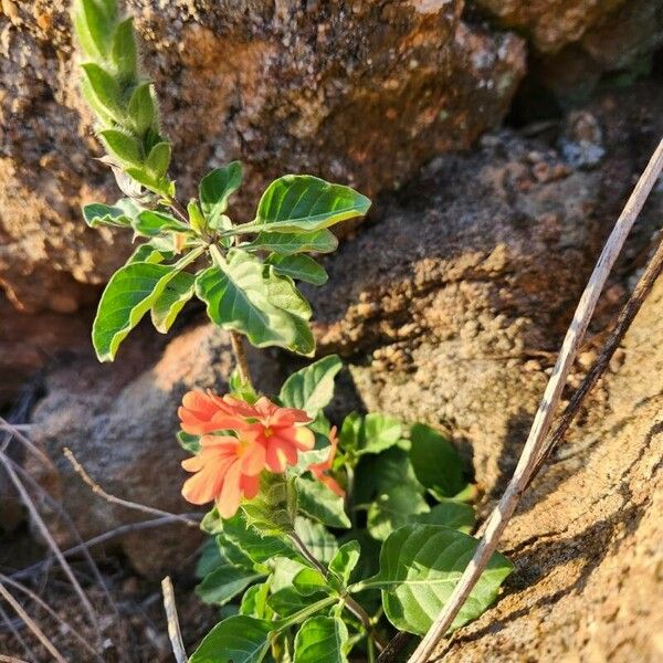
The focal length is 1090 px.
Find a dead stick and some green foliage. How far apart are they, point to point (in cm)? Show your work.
Dead stick: at (120, 500), depth: about 54.9 cm
Green foliage: at (431, 576), depth: about 44.6 cm
Offset across the image: about 14.8 cm
Depth offset = 54.9 - 44.6 = 10.3 cm
Total distance = sqrt(offset across the image^2 + depth offset^2) = sqrt(14.8^2 + 10.3^2) = 18.0 cm
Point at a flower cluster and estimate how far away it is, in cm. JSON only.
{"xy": [242, 446], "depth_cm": 42.3}
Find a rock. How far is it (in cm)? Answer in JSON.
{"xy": [132, 437], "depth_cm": 57.8}
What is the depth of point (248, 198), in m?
0.541
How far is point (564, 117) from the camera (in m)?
0.579
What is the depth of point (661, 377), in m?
0.469
